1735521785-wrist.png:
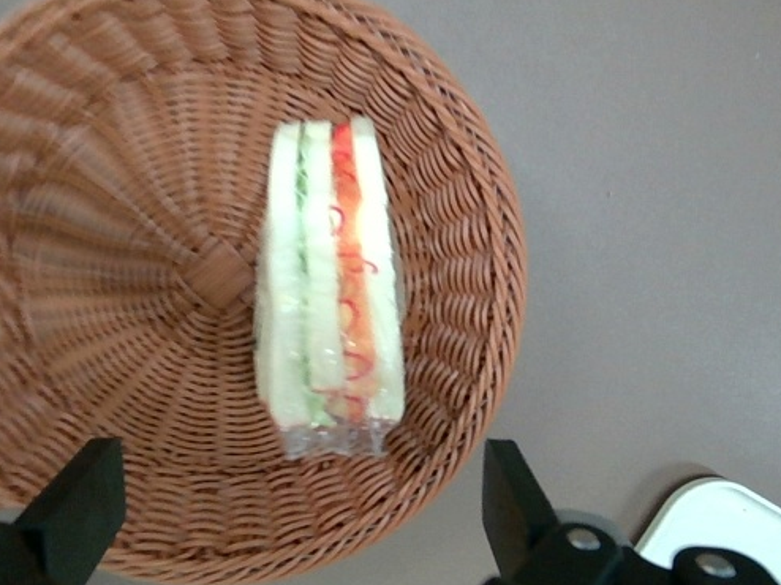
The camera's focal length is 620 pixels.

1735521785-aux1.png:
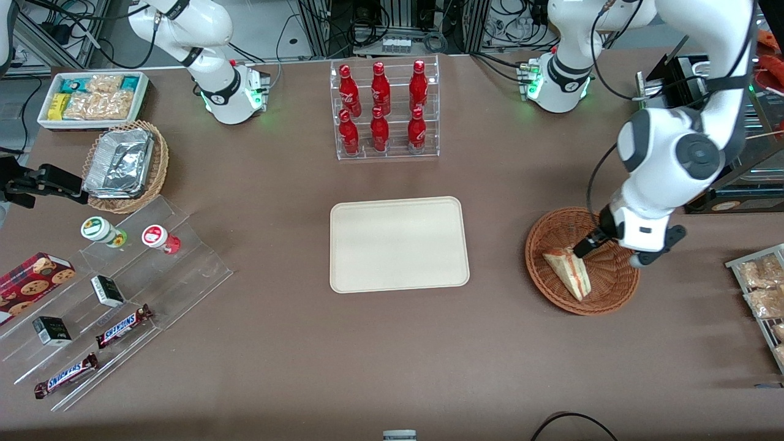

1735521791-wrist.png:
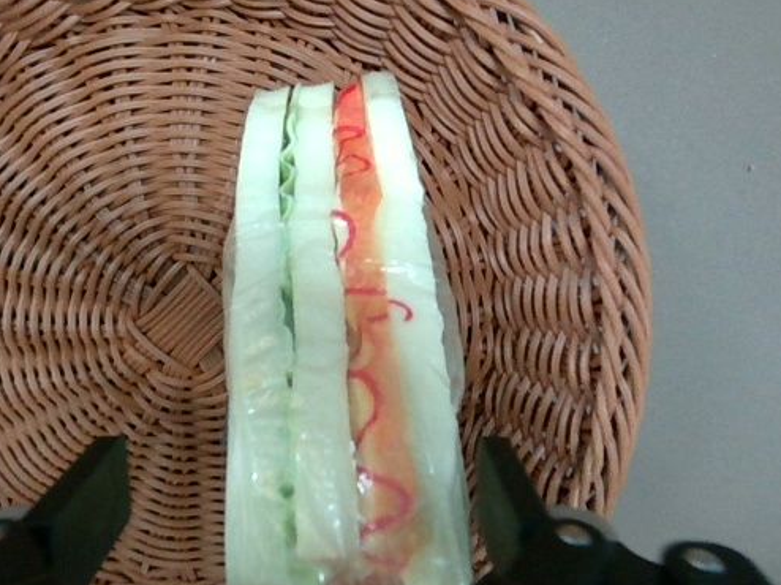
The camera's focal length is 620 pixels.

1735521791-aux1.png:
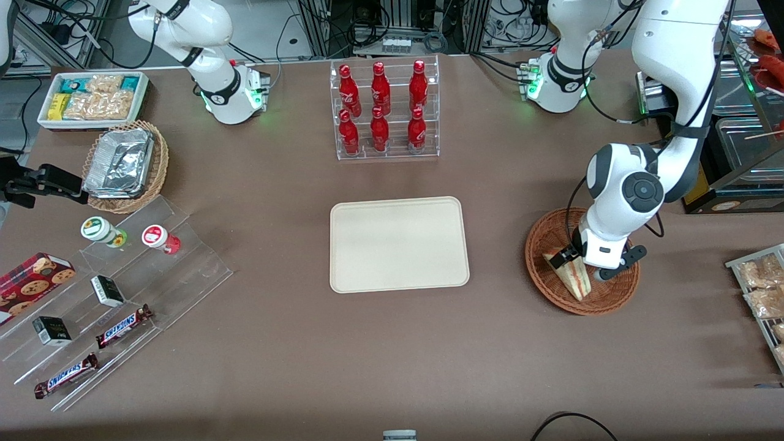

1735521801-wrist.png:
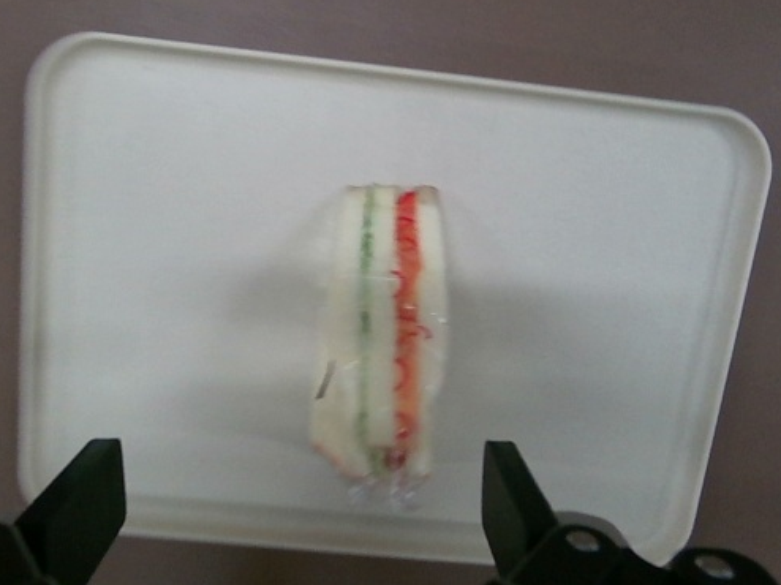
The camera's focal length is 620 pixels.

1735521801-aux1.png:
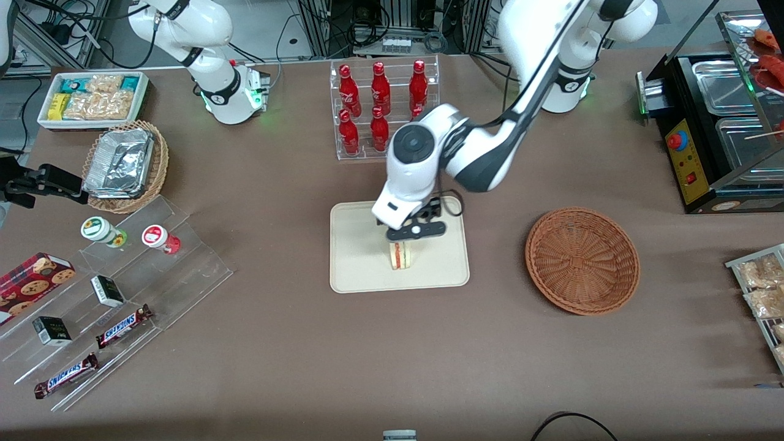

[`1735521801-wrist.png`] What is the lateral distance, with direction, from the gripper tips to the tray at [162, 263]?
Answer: 8.8 centimetres left
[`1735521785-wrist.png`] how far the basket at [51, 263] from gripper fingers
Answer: 21.3 centimetres
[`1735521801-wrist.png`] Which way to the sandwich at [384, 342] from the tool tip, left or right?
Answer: Right
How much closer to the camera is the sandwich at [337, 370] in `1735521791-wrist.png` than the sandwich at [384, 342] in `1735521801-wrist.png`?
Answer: 12.5 centimetres
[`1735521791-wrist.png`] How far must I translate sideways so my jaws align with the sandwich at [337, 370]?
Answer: 0.8 centimetres right
